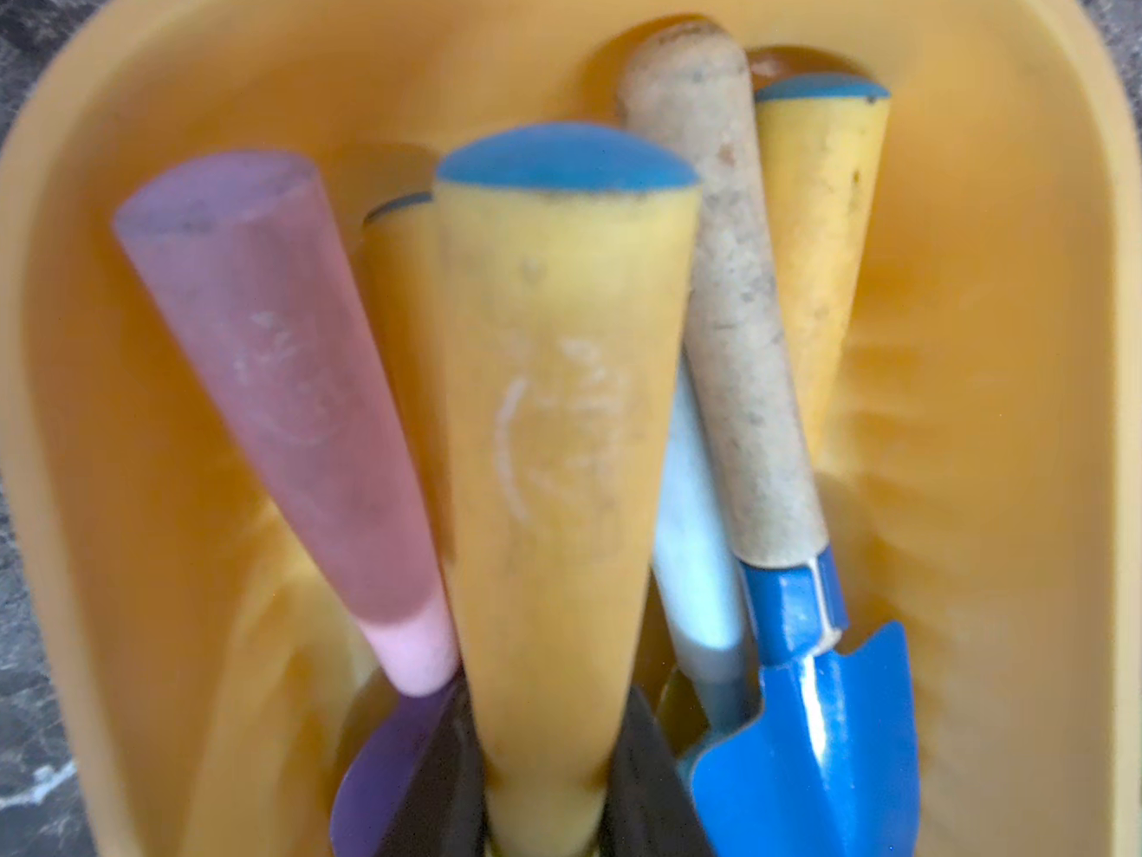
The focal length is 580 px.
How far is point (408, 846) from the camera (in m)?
0.06
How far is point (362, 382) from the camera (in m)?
0.09
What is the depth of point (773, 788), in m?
0.12
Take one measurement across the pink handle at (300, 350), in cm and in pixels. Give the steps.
True size ≈ 8.2 cm
Endpoints: (192, 161), (445, 601)
Apparent size = √((445 − 192)² + (601 − 161)²) = 508 px
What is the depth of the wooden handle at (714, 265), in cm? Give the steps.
True size ≈ 9.0 cm
Endpoints: (674, 27), (765, 568)
Apparent size = √((765 − 674)² + (568 − 27)²) = 549 px
Depth = focal length × true size ÷ apparent size = 580 × 9.0 ÷ 549 = 9.5 cm
